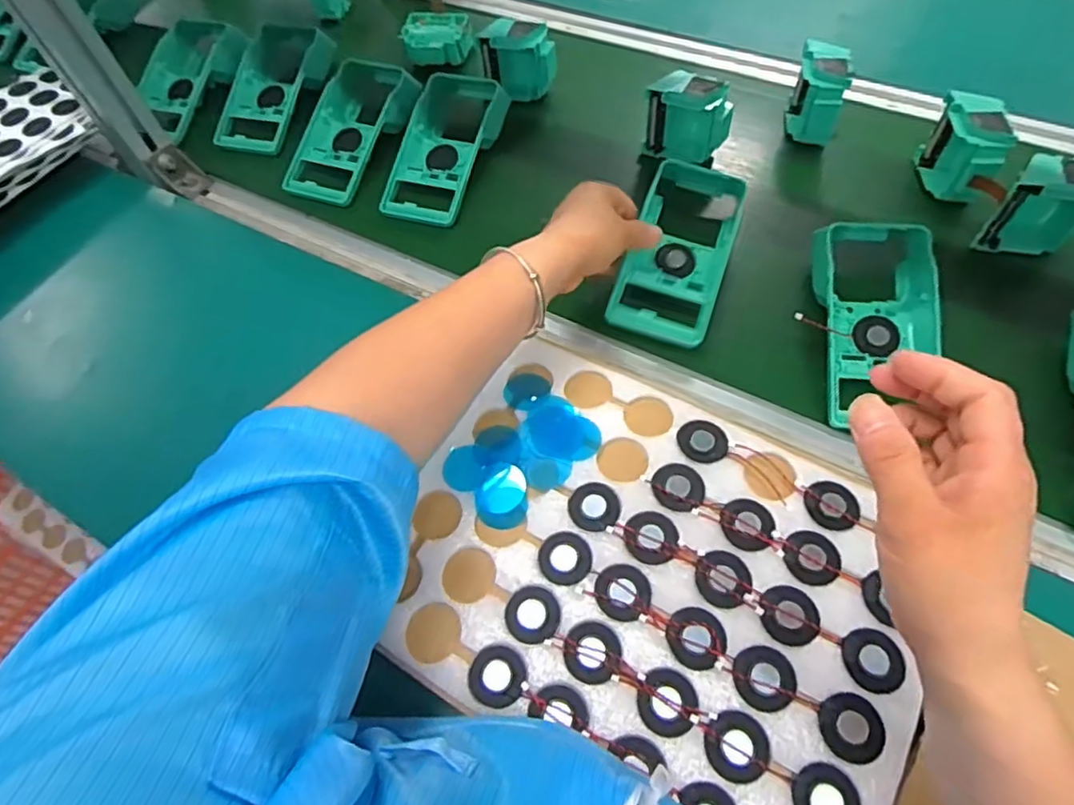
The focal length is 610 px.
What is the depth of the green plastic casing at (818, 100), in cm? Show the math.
Endpoints: (833, 44), (805, 145)
Physical size ≈ 10.4 cm
Size in the image = √((833 - 805)² + (145 - 44)²) = 105 px
Depth = focal length · physical size / size in the image = 610 · 10.4 / 105 = 60.4 cm
